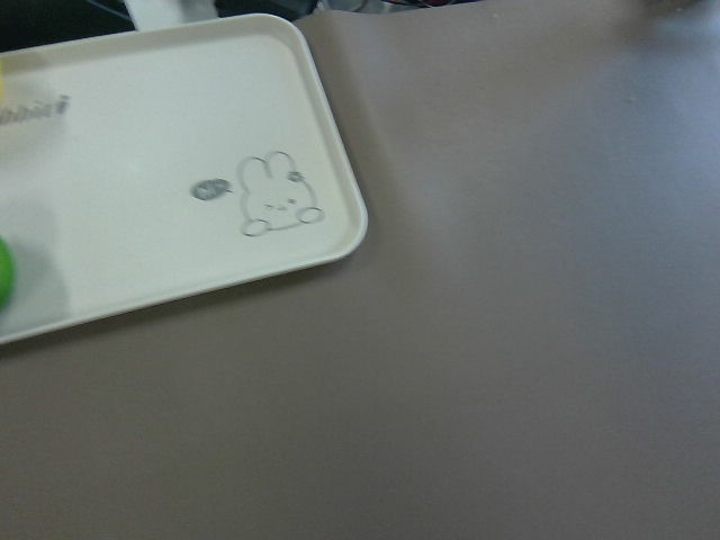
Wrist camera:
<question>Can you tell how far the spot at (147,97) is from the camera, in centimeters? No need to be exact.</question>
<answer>41 cm</answer>
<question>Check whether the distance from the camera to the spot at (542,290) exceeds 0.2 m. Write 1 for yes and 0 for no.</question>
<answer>1</answer>
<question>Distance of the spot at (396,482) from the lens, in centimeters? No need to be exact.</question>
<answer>33 cm</answer>
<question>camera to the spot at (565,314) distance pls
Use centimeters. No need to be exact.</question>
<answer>38 cm</answer>
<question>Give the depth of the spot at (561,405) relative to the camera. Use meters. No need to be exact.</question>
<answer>0.36 m</answer>
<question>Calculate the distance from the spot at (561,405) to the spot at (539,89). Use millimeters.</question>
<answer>264 mm</answer>
